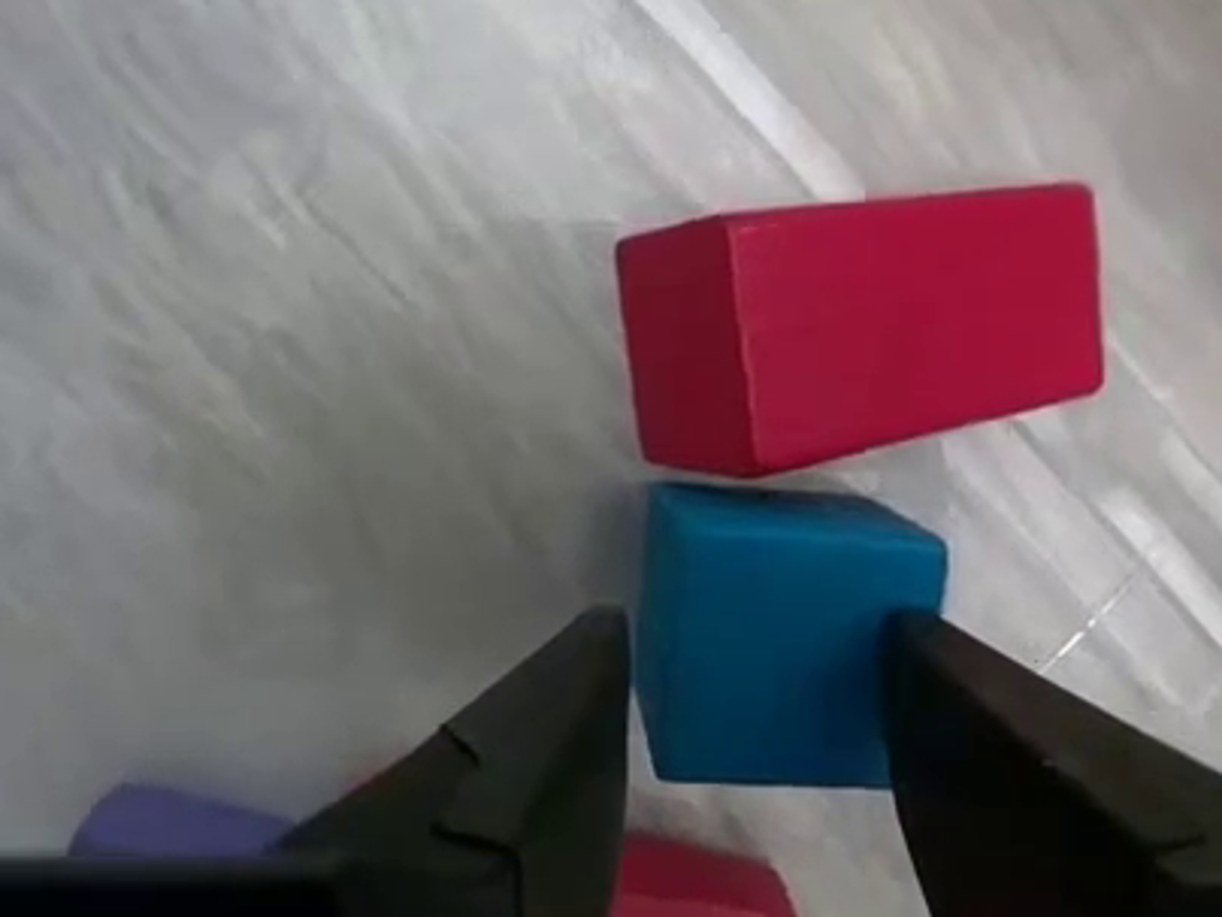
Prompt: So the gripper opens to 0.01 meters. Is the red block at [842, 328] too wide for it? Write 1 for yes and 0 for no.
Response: 1

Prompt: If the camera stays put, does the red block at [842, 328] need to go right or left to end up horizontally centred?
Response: left

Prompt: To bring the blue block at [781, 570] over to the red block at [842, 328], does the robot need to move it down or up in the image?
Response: up

